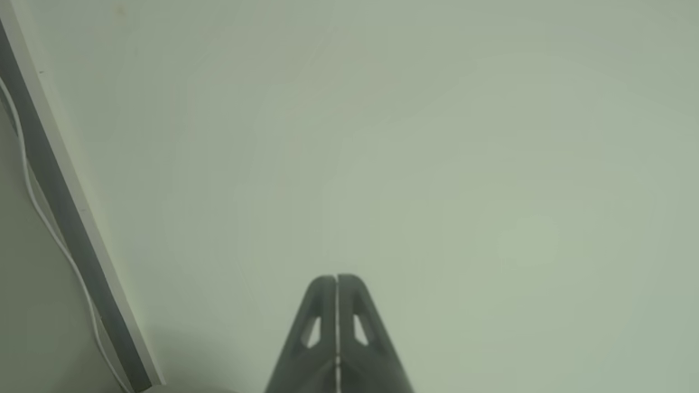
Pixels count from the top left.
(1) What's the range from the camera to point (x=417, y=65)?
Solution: That's 60.9 cm.
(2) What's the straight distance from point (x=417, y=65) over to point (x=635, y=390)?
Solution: Around 75.1 cm.
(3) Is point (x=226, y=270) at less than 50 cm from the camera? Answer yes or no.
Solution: no
